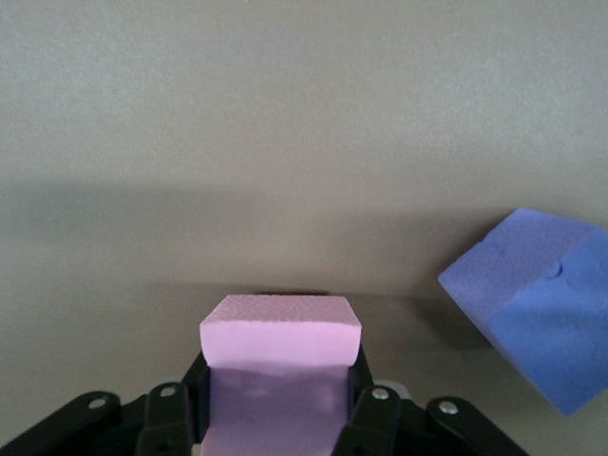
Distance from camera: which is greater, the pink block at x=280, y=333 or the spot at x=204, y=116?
the spot at x=204, y=116
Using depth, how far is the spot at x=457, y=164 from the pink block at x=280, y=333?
129 mm
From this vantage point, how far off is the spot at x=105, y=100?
184 mm
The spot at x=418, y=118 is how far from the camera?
186 mm
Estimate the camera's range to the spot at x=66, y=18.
176 mm
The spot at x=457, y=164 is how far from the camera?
191 mm
